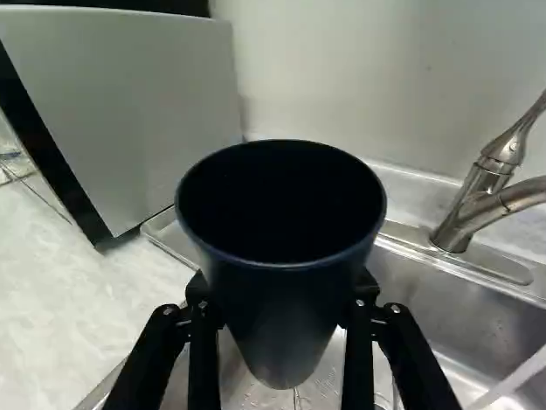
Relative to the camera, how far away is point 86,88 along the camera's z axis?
238mm

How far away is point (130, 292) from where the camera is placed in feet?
0.921

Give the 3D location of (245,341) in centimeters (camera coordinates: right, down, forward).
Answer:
(-1.3, 6.8, 9.9)

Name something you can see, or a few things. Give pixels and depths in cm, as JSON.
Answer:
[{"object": "faucet", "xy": [467, 214], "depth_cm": 28.0}, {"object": "steel sink", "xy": [421, 300], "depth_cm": 34.2}, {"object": "dark cup", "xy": [281, 300], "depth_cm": 6.6}, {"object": "microwave", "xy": [141, 100], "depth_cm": 29.3}]

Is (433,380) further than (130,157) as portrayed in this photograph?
No

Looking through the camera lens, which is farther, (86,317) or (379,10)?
(379,10)

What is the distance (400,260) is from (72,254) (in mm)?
541

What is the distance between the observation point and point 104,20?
0.769 feet

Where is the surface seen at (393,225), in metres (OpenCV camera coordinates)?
(0.228, 0.040, 0.379)

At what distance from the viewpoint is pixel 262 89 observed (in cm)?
49.3

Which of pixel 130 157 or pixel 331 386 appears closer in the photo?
pixel 130 157

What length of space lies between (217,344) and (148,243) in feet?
1.008

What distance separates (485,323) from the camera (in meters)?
0.299

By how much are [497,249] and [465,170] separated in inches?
5.84

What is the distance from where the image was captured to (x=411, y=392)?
3.24 inches

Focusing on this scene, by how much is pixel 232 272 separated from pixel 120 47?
0.331 meters

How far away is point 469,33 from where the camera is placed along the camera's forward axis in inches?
11.11

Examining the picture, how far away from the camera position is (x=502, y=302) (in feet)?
0.908
